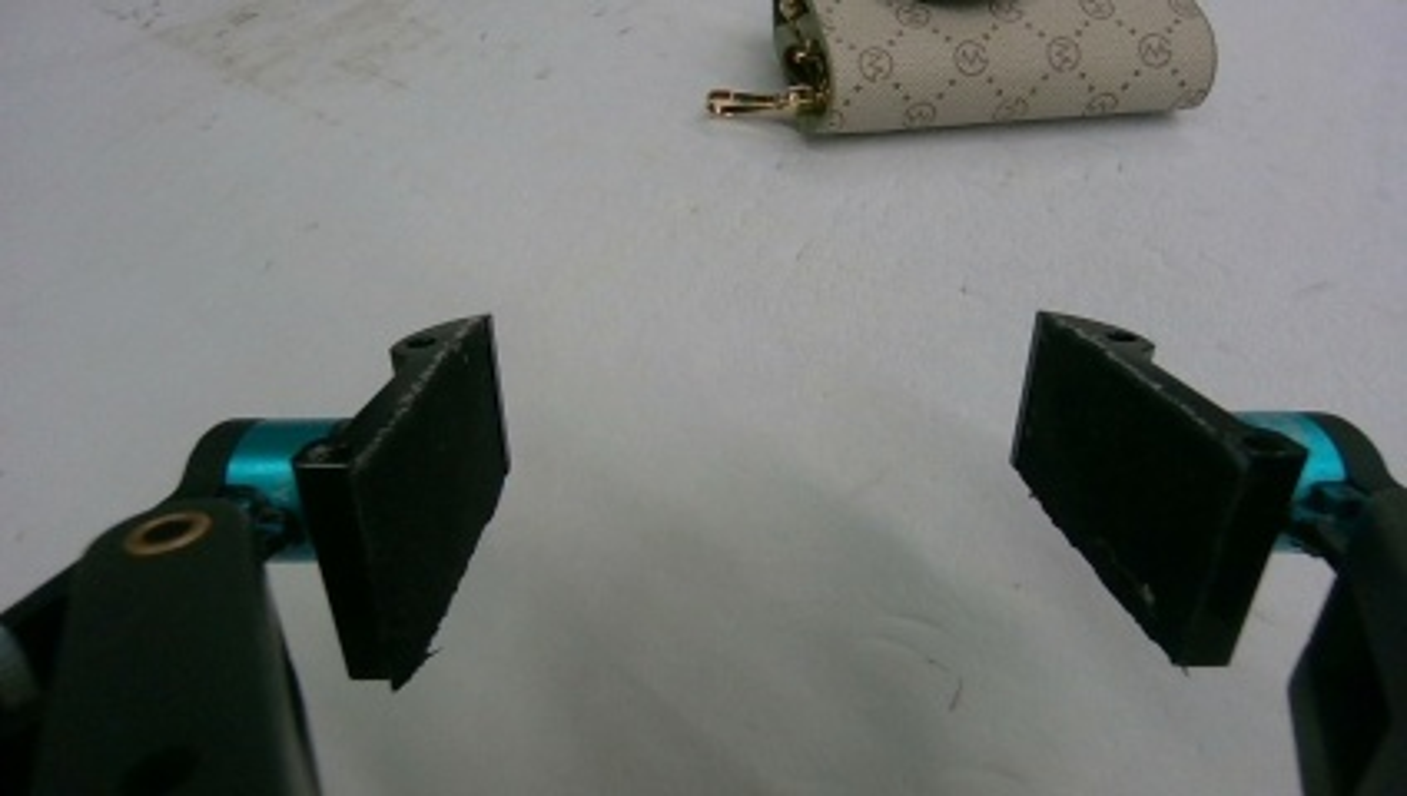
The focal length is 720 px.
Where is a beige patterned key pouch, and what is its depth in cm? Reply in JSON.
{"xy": [897, 64], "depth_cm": 17.5}
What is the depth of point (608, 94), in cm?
20.5
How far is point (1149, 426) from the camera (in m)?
0.081
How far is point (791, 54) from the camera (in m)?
0.190
